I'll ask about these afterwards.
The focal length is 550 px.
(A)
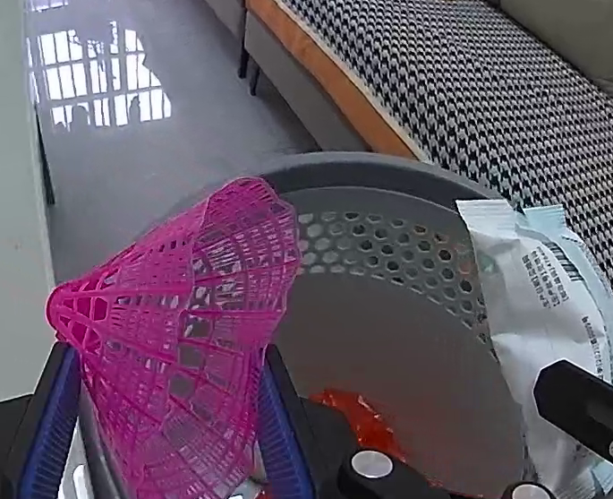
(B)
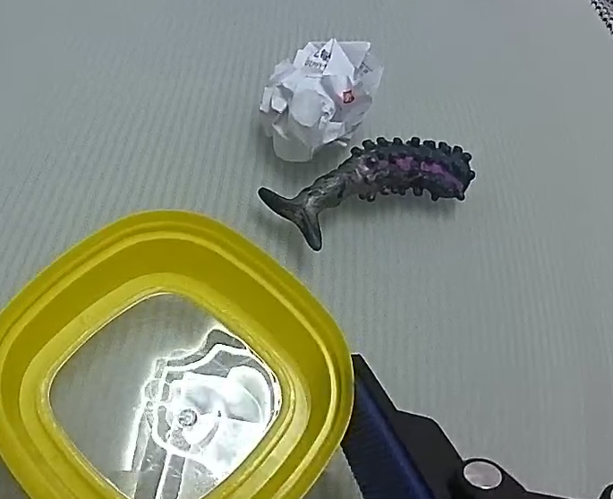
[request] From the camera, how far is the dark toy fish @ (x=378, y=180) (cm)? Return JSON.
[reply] {"answer_cm": 16.9}
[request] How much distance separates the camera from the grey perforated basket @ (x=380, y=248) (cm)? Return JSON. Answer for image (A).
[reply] {"answer_cm": 34.2}
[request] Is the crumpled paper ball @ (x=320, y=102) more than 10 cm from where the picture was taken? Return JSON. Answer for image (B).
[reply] {"answer": true}
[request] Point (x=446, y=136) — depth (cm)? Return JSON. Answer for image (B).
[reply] {"answer_cm": 20.9}
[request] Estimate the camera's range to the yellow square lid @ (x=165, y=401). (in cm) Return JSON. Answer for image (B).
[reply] {"answer_cm": 12.1}
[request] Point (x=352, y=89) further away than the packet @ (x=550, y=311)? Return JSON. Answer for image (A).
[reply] {"answer": true}
